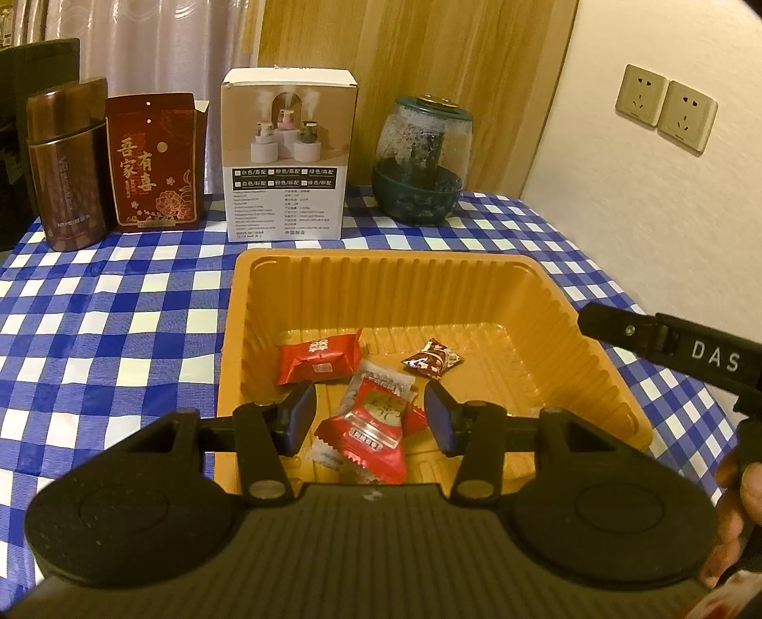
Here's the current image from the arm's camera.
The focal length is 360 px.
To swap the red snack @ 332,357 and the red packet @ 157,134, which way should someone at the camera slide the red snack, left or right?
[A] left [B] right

A

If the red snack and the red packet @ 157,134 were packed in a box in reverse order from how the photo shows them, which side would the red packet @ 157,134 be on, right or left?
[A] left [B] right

B

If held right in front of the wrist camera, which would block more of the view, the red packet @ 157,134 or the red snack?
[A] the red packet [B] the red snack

A

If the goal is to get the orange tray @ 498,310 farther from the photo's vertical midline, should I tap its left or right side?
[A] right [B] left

B

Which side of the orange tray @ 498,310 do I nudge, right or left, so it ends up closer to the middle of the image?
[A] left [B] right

B

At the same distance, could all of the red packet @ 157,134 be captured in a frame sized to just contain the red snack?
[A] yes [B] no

B

